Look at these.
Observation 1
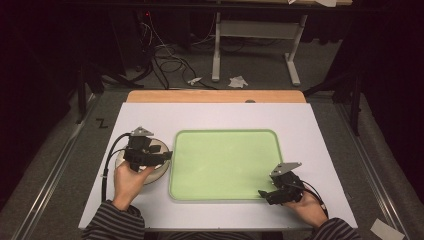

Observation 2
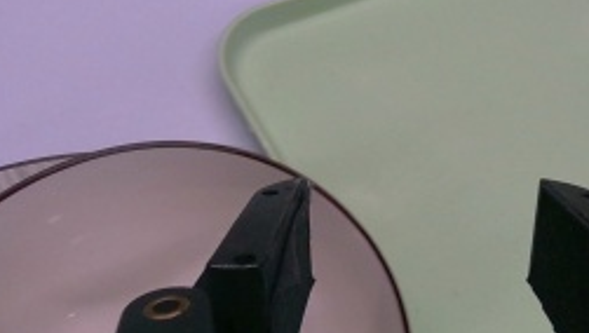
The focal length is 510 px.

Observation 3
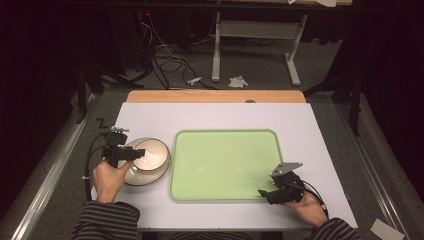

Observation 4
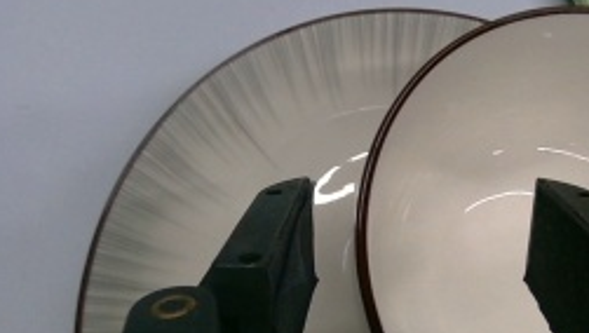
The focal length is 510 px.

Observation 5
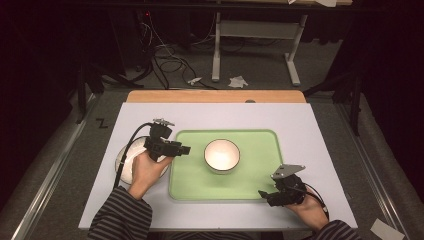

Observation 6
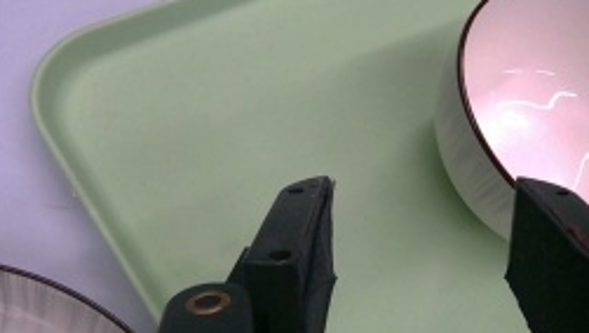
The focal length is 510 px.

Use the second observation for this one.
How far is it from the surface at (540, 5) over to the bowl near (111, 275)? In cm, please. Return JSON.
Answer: {"value_cm": 26.2}
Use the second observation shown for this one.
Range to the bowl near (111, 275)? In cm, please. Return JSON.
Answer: {"value_cm": 16.3}
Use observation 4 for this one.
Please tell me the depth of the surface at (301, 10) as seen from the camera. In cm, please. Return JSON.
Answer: {"value_cm": 19.4}
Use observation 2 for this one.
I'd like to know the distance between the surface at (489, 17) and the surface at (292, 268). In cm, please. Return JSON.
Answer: {"value_cm": 23.6}
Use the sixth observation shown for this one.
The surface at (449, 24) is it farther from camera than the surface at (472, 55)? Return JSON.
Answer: {"value": true}
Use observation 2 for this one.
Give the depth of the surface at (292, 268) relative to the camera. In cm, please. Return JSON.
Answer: {"value_cm": 8.9}
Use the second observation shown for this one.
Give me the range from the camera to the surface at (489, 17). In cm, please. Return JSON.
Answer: {"value_cm": 27.3}
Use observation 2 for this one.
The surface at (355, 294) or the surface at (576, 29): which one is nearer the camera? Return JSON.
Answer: {"value": "surface at (355, 294)"}
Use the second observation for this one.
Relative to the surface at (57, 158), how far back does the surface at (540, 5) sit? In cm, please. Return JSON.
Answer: {"value_cm": 9.3}
